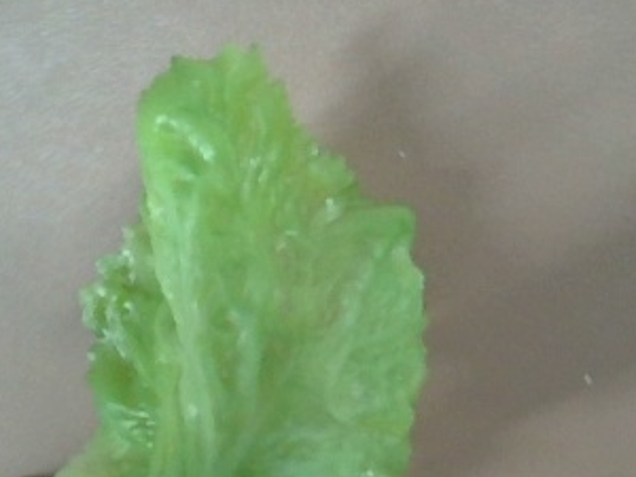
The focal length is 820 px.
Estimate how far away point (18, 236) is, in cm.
22.8
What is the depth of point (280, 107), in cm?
15.2
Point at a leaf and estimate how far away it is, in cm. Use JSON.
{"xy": [251, 401], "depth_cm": 13.7}
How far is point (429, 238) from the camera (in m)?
0.213
